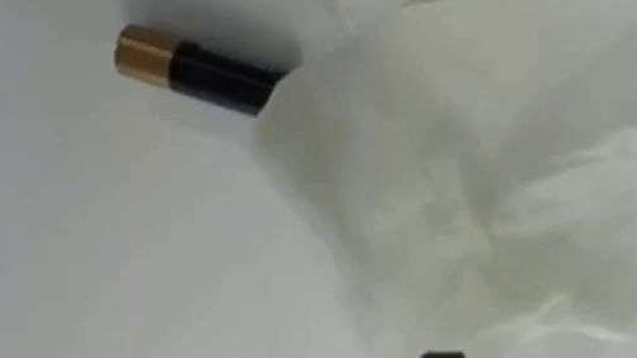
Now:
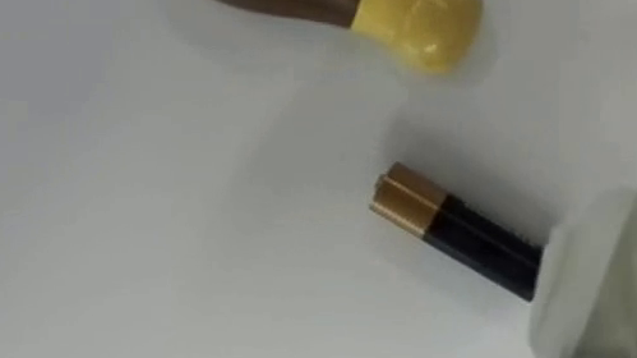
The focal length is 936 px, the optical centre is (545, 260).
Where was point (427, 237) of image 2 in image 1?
[171, 85]
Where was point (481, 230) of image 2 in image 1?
[221, 68]
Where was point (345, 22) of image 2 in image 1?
out of view
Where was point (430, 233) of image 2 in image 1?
[173, 81]
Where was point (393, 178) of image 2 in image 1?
[129, 38]
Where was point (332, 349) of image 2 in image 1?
[161, 216]
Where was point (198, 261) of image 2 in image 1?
[25, 163]
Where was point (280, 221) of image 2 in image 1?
[73, 109]
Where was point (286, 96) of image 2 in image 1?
out of view
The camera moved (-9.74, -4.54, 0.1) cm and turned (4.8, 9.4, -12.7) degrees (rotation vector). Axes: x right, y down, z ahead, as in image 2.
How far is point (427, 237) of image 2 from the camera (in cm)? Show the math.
Match in image 1: (171, 85)
Lens distortion: small
Corrected for the turn = (171, 85) rotated by (-4.8, -9.4, 12.7) degrees = (32, 54)
Parallax in x = 32 - 427 = -395 px
Pixels from centre = 32 - 545 = -513 px
Depth = (focal length * move right - pixels from centre * move ahead) / parallax = (936 * (-9.74) - (-513) * 0.1) / (-395) = (-9116.64 - (-51.3)) / (-395) = -9065.34 / (-395) = 23.0 cm
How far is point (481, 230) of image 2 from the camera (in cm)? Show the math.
Match in image 1: (221, 68)
Lens distortion: small
Corrected for the turn = (221, 68) rotated by (-4.8, -9.4, 12.7) degrees = (92, 50)
Parallax in x = 92 - 481 = -389 px
Pixels from centre = 92 - 545 = -453 px
Depth = (focal length * move right - pixels from centre * move ahead) / parallax = (936 * (-9.74) - (-453) * 0.1) / (-389) = (-9116.64 - (-45.3)) / (-389) = -9071.34 / (-389) = 23.3 cm
